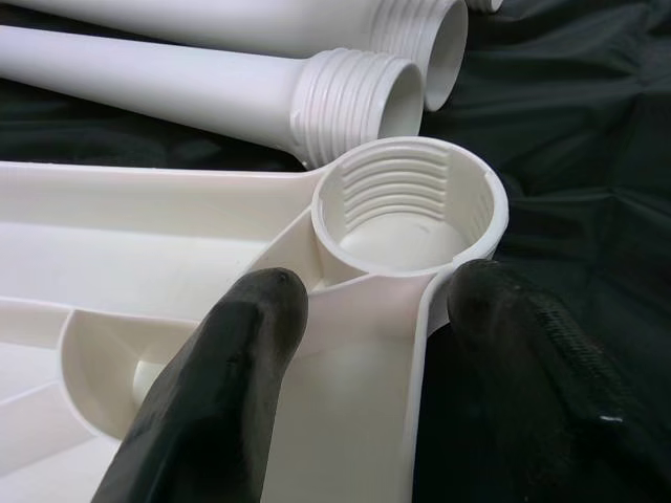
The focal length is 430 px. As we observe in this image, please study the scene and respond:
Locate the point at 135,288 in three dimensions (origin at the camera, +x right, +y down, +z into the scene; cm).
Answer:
(-7.0, 1.3, 14.7)

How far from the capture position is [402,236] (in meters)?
0.14

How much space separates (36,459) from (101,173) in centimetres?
9.1

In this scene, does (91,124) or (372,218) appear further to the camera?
(91,124)

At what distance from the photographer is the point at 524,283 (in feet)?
0.27

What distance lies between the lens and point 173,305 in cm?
14.0

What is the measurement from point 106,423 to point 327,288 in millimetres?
63

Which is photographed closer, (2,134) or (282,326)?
(282,326)

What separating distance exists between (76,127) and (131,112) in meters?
0.03

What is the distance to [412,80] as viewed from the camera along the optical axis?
0.528 ft

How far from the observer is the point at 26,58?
21.7 cm

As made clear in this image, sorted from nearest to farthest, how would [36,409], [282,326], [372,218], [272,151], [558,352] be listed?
1. [558,352]
2. [282,326]
3. [36,409]
4. [372,218]
5. [272,151]

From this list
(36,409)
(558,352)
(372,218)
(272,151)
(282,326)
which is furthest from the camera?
(272,151)

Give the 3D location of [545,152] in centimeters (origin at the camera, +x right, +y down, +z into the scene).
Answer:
(8.3, -4.0, 17.2)

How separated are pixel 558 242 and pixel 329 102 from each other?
9.1 centimetres

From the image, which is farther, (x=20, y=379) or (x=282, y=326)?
(x=20, y=379)

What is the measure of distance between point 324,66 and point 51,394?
0.432 ft

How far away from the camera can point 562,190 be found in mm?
158

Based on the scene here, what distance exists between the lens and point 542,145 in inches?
6.87

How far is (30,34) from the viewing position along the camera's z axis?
0.22m

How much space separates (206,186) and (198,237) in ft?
0.07

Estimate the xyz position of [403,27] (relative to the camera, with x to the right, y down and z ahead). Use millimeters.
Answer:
(25, -88, 168)

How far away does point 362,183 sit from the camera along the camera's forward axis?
135mm
